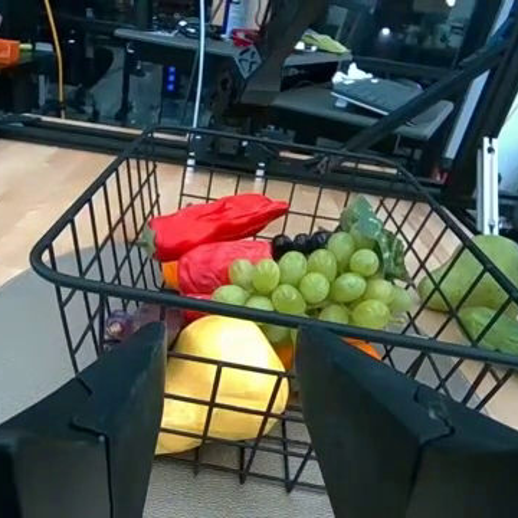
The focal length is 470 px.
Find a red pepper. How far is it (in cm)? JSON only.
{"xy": [230, 217], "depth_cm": 37.7}
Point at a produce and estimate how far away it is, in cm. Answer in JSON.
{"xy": [501, 251], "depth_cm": 41.7}
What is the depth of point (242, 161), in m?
0.739
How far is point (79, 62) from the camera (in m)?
2.901
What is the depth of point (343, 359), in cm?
8.3
